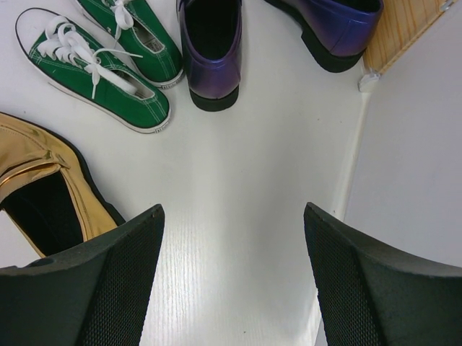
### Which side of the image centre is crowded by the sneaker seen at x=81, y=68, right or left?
Left.

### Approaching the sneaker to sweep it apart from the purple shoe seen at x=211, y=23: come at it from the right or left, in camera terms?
Right.

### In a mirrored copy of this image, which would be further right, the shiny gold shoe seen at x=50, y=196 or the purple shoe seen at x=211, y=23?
The shiny gold shoe.

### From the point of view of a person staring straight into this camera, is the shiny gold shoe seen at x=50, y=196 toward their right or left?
Right.

